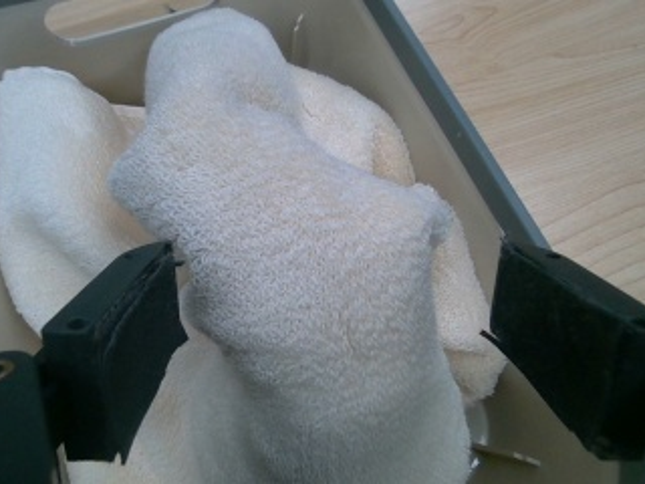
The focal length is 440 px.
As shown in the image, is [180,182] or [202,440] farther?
[202,440]

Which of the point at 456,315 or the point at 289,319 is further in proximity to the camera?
the point at 456,315

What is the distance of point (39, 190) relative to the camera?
0.152 metres

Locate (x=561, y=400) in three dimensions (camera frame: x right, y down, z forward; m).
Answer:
(0.043, 0.029, 0.082)

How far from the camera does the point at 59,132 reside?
0.165m

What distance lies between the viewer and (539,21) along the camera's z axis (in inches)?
12.22

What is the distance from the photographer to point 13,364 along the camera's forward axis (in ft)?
0.197

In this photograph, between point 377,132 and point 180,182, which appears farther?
point 377,132

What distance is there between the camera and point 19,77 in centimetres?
18.2

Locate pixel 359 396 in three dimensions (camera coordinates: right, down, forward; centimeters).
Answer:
(0.9, 3.7, 10.6)

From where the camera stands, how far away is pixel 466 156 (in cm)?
16.6

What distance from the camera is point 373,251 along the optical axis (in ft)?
0.357

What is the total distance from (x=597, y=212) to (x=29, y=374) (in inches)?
11.28

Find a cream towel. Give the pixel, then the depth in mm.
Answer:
(307, 273), 104 mm

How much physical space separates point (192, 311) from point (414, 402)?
62 mm

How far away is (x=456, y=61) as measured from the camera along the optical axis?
29.0cm

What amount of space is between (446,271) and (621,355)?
10.4cm
